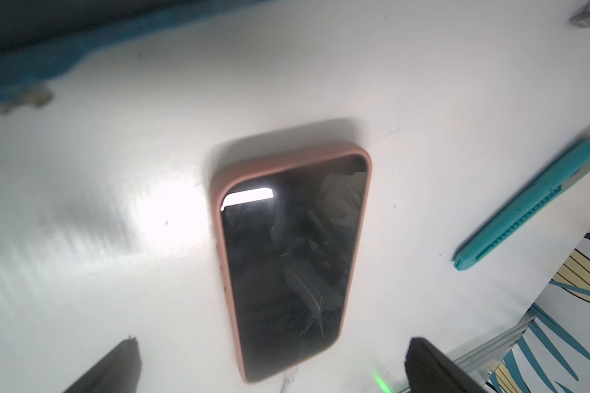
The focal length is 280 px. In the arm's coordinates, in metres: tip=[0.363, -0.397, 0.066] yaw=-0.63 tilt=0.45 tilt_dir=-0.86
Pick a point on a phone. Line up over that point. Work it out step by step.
Phone: at (288, 264)
Spot straight below the gripper: (236, 269)
Error right in the picture: about 0.025 m
Error up in the picture: about -0.007 m
Picture right, in the arm's axes = (cos(yaw), sin(yaw)) = (cos(-0.63), sin(-0.63)) = (0.808, -0.589)
Picture up, in the arm's axes = (-sin(yaw), cos(yaw)) = (0.589, 0.808)
Move = error right * picture right + error up * picture up = 0.025 * (0.808, -0.589) + (-0.007) * (0.589, 0.808) = (0.016, -0.020) m
New position = tip + move = (0.363, -0.397) + (0.016, -0.020) = (0.379, -0.417) m
Distance to move = sqrt(0.016^2 + (-0.020)^2) = 0.026 m
Lined up before moving (within 0.02 m)? 0.026 >= 0.02, so no
